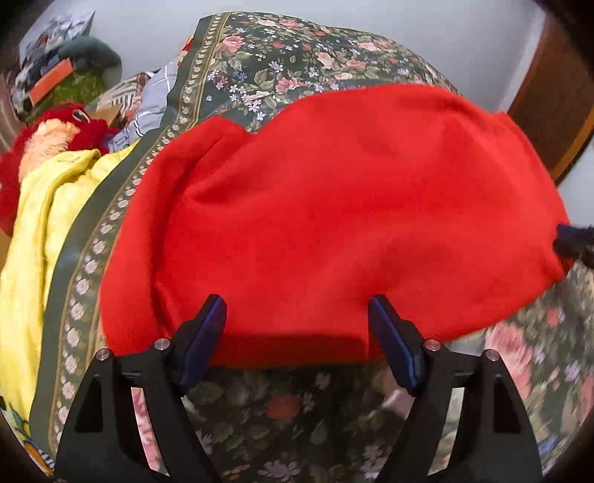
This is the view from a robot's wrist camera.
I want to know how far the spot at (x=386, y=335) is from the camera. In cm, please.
Approximately 8.4 cm
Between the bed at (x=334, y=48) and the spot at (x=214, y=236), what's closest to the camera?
The spot at (x=214, y=236)
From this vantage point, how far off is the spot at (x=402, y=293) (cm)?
Approximately 10.8 cm
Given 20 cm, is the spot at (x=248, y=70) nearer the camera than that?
No
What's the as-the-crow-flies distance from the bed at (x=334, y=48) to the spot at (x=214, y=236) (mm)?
Approximately 524 mm
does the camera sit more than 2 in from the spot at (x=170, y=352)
Yes
